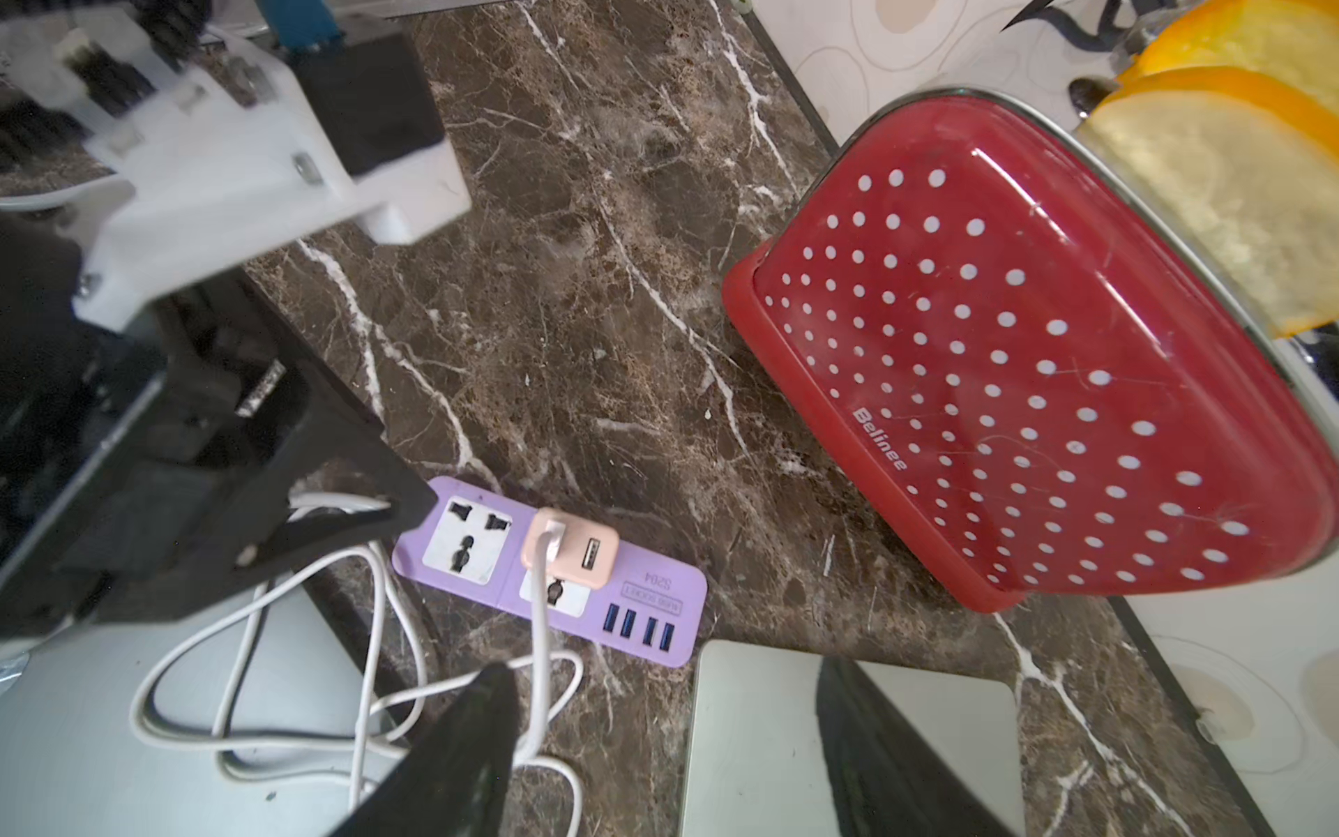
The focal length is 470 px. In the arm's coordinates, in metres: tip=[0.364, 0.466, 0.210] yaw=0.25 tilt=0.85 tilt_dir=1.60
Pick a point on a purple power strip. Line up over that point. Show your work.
Purple power strip: at (644, 614)
Going straight down, the gripper lands at: (593, 632)
Offset right in the image ~ 0.027 m
Offset up in the image ~ 0.009 m
Image right, in the arm's axes = (cos(yaw), sin(yaw)) = (cos(0.25), sin(0.25)) = (0.969, 0.247)
Image up, in the arm's axes = (-sin(yaw), cos(yaw)) = (-0.247, 0.969)
Move = offset right * image right + offset up * image up = 0.027 * (0.969, 0.247) + 0.009 * (-0.247, 0.969) = (0.024, 0.015) m
Goal = tip + move = (0.364, 0.466) + (0.024, 0.015) = (0.388, 0.481) m
Length of the move = sqrt(0.024**2 + 0.015**2) = 0.028 m
Lined up before moving (within 0.02 m)? 0.028 >= 0.02, so no
